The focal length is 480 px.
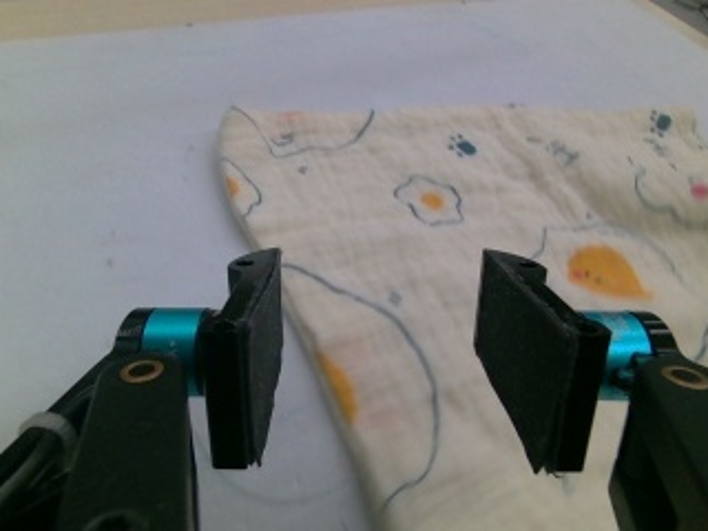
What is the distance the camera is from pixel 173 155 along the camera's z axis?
0.19 m

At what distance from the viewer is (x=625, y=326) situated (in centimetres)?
7.9

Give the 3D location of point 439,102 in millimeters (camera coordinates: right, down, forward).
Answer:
(45, -87, 258)

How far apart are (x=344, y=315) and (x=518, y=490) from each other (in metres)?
0.07

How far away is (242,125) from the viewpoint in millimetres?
210

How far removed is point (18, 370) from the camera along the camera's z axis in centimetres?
12.8

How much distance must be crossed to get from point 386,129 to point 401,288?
0.09 meters

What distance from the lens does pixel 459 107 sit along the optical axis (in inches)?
10.25

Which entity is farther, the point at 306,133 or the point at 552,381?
the point at 306,133

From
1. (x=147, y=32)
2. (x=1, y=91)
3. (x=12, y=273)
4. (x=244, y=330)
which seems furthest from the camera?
(x=147, y=32)

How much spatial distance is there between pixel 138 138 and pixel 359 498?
0.16 m

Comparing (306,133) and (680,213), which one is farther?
(680,213)

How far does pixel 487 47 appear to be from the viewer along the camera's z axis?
1.023 feet

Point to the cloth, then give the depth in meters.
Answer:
(483, 222), 0.209 meters

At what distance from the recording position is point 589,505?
0.476 ft

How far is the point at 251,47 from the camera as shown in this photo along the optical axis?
9.82 inches

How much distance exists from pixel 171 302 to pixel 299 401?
0.170 feet

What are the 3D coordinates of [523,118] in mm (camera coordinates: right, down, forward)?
(93, -81, 268)
